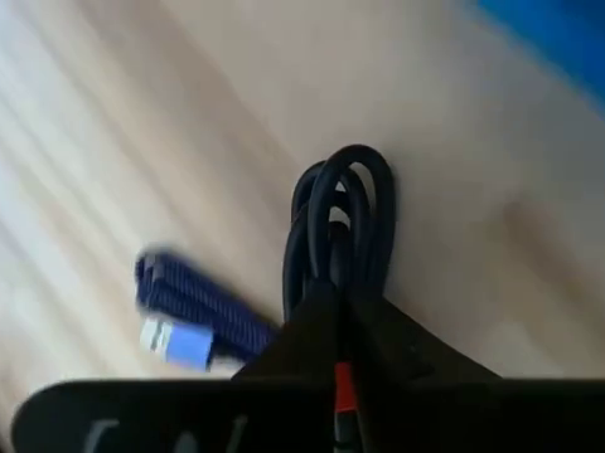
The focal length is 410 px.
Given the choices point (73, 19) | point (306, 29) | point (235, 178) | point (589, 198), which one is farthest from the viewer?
point (73, 19)

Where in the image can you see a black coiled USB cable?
(338, 233)

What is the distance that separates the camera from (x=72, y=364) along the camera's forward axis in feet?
0.681

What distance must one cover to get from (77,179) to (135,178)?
36 millimetres

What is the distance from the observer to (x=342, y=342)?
9.1cm

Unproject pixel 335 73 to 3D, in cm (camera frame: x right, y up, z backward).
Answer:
(1.0, 4.7, -12.5)

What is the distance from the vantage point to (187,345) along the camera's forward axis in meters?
0.146

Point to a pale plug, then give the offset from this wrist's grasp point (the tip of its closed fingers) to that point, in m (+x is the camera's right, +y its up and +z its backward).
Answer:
[185,330], offset (-0.052, -0.017, -0.036)

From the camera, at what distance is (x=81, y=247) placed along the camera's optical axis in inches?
7.47

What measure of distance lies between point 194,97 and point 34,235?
12.1 centimetres

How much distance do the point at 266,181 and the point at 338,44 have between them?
49mm

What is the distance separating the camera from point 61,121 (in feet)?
0.595

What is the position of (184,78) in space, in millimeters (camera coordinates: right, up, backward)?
(-43, 54, -149)

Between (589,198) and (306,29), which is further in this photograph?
(306,29)

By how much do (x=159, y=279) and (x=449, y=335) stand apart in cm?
10.4

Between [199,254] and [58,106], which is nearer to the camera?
[199,254]

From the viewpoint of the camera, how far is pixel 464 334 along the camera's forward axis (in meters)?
0.121

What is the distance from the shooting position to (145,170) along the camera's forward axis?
164mm

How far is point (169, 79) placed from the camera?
0.152m
